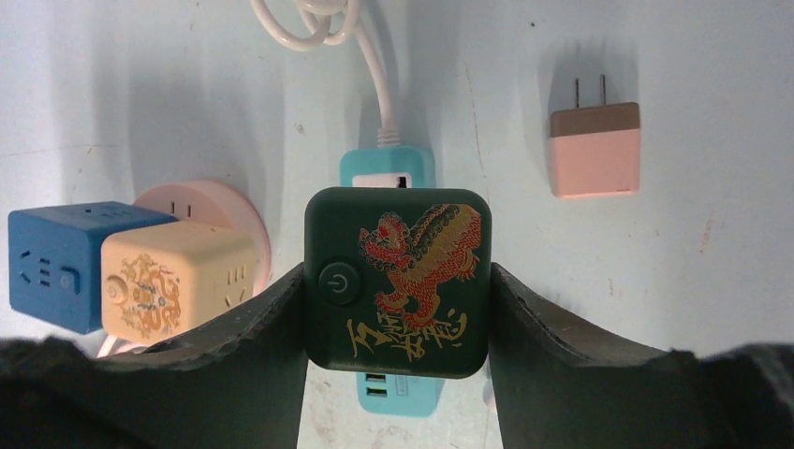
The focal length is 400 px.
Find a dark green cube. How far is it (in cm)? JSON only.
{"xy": [398, 240], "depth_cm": 11.6}
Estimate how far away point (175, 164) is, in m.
0.288
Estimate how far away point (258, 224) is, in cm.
27.1
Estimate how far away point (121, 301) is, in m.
0.203
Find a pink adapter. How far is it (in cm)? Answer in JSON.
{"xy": [202, 201], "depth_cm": 25.3}
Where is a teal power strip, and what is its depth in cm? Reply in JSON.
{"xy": [398, 167], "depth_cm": 21.8}
